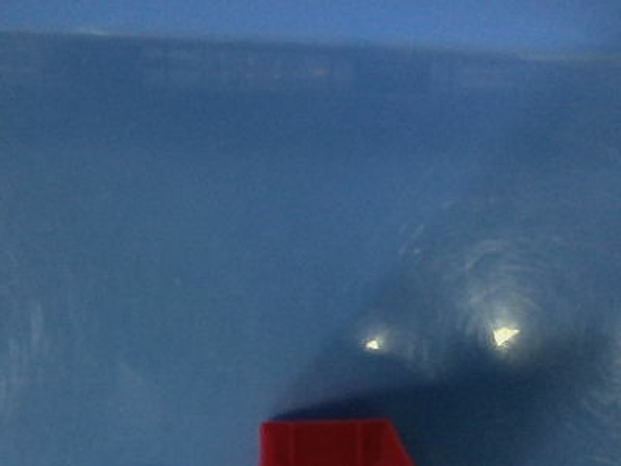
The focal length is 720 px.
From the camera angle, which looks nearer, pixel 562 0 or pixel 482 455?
pixel 562 0

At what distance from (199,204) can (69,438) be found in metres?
0.065

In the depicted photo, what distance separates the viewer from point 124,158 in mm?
166

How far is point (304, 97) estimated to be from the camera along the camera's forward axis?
6.63 inches

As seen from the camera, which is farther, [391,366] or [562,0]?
[391,366]

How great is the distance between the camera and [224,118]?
0.549 ft

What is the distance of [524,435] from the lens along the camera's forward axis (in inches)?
7.00

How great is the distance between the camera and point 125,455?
171 millimetres

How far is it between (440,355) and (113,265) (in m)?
0.081

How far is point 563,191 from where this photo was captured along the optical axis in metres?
0.175

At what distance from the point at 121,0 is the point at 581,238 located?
11.8 cm

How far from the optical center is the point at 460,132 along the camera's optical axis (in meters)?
0.172

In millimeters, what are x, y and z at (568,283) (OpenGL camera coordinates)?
(62, -12, -176)

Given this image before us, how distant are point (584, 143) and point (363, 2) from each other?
0.205ft

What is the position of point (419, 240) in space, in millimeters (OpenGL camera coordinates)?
(26, -2, -173)

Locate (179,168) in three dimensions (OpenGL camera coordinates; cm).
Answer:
(-3.0, 1.5, -16.8)

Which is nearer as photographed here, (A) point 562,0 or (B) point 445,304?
(A) point 562,0

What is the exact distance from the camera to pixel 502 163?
17.3cm

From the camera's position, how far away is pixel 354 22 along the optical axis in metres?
0.162

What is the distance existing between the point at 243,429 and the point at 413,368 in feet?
0.145

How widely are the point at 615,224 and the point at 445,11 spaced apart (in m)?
0.066
